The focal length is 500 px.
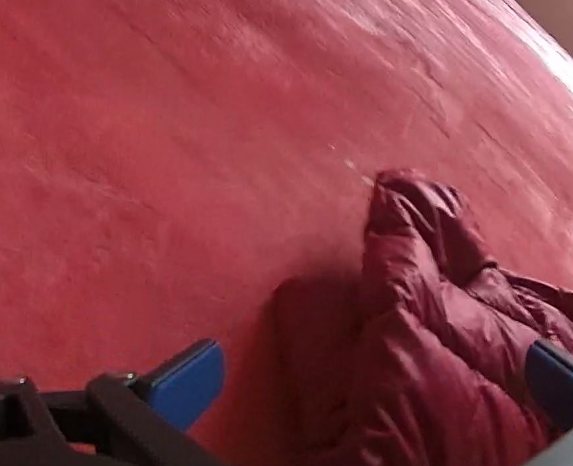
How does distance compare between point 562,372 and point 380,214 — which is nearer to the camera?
point 562,372

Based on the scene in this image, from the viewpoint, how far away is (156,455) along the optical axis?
0.074 metres

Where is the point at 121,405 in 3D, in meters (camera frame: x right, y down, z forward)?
(-0.032, 0.032, 0.088)

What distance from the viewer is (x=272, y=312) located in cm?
21.1

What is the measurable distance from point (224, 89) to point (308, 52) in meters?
0.105

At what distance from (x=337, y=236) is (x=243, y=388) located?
10.6 centimetres

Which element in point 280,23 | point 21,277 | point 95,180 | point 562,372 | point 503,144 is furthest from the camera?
point 503,144

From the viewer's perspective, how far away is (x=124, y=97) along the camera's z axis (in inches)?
9.36

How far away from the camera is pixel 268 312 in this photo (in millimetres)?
209

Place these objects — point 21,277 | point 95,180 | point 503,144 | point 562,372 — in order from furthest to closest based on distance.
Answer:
point 503,144 → point 95,180 → point 21,277 → point 562,372

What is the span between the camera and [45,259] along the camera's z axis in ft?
0.556

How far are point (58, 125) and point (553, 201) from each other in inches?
17.09

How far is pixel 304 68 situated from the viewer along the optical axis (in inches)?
13.57

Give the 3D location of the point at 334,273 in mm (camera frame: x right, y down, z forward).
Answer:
(23, 20, 244)

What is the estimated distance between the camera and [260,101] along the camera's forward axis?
0.295m

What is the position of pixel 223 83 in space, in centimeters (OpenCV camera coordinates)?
(-3.9, -8.7, 28.7)

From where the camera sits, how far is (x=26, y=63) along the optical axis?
215 mm

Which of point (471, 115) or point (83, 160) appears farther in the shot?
point (471, 115)

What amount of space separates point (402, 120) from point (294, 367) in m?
0.246

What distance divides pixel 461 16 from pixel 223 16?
18.40 inches

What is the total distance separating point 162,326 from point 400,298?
0.286 ft

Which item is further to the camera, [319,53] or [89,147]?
[319,53]

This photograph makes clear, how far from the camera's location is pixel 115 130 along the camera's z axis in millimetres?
222
